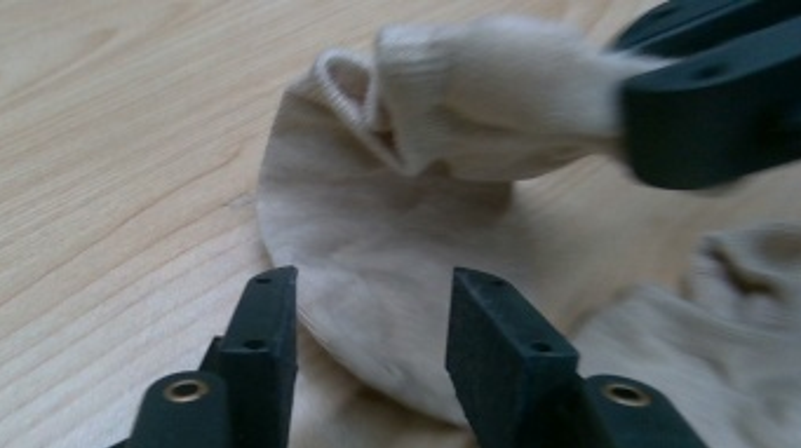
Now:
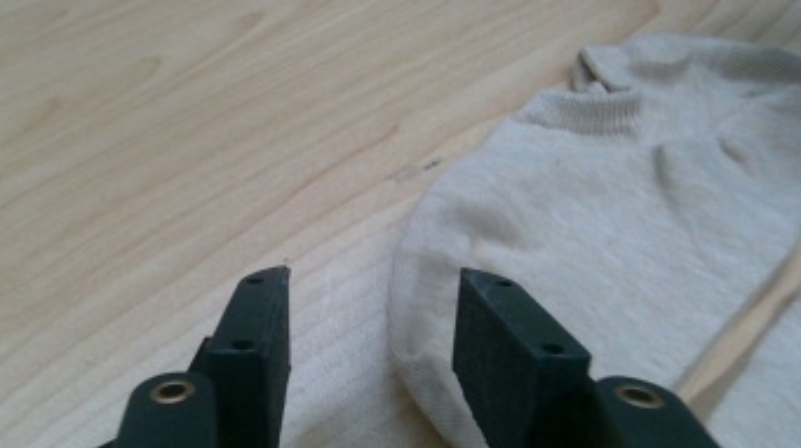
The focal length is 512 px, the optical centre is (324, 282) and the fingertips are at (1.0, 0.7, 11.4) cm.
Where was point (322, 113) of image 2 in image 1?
[164, 137]
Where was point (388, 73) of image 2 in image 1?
[236, 97]
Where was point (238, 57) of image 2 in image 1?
[83, 75]
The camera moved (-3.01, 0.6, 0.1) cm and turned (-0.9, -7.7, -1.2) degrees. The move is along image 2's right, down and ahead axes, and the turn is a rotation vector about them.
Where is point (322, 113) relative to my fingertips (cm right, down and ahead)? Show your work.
Same point in image 1: (164, 137)
Lens distortion: small
With the camera's turn undone = (164, 137) rotated by (0.9, 7.7, 1.2) degrees = (239, 130)
Parallax in x = 239 - 322 = -83 px
Pixels from centre = 239 - 324 = -85 px
Depth = (focal length * move right - pixels from centre * move ahead) / parallax = (512 * (-3.01) - (-85) * 0.1) / (-83) = (-1541.12 - (-8.5)) / (-83) = -1532.62 / (-83) = 18.5 cm
Right of the camera = (x - centre x) * depth / focal length = (322 - 324) * 18.5 / 512 = -0.1 cm
Down from the camera = (y - centre y) * depth / focal length = (113 - 282) * 18.5 / 512 = -6.1 cm
Offset = (right, down, depth) - fingertips = (-0.1, -6.1, 18.5) - (1.0, 0.7, 11.4) = (-1.1, -6.8, 7.1) cm
Is that point where the fingertips would close? no
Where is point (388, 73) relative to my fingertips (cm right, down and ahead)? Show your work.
Same point in image 1: (236, 97)
Lens distortion: small
With the camera's turn undone = (236, 97) rotated by (0.9, 7.7, 1.2) degrees = (309, 89)
Parallax in x = 309 - 388 = -79 px
Pixels from centre = 309 - 324 = -15 px
Depth = (focal length * move right - pixels from centre * move ahead) / parallax = (512 * (-3.01) - (-15) * 0.1) / (-79) = (-1541.12 - (-1.5)) / (-79) = -1539.62 / (-79) = 19.5 cm
Right of the camera = (x - centre x) * depth / focal length = (388 - 324) * 19.5 / 512 = 2.4 cm
Down from the camera = (y - centre y) * depth / focal length = (73 - 282) * 19.5 / 512 = -8.0 cm
Offset = (right, down, depth) - fingertips = (2.4, -8.0, 19.5) - (1.0, 0.7, 11.4) = (1.4, -8.7, 8.1) cm
Is that point where the fingertips would close? no
